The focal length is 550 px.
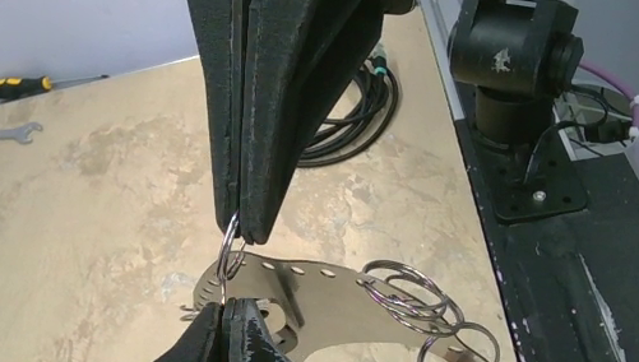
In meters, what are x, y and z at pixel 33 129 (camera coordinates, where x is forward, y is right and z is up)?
(0.707, -0.386, 0.070)

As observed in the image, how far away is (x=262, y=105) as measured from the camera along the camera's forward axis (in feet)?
0.415

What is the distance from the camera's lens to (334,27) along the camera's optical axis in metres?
0.142

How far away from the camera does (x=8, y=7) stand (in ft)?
2.353

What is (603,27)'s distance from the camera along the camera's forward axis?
1.940 feet

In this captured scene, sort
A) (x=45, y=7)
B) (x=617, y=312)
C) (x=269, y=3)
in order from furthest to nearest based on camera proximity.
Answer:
1. (x=45, y=7)
2. (x=617, y=312)
3. (x=269, y=3)

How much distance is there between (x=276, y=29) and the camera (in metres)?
0.121

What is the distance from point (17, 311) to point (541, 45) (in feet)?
1.703

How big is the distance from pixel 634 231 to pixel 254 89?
40.9cm

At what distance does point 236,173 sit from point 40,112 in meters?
0.705

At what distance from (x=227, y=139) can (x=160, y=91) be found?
60.6cm

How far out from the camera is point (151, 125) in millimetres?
659

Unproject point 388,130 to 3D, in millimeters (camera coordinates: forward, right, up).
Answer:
(570, 67, 50)

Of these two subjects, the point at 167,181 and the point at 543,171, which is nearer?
the point at 543,171

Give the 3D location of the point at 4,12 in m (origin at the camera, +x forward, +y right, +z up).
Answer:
(0.721, -0.432, 0.232)

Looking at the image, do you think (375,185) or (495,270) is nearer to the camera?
(495,270)

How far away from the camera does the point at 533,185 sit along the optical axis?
18.95 inches

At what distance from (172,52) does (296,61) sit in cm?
71.4

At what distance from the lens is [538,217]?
18.33 inches

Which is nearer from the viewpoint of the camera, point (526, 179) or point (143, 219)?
point (526, 179)

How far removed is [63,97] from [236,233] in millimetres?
701

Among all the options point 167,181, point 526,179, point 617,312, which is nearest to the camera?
point 617,312

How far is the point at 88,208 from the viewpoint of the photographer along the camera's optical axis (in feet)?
1.932
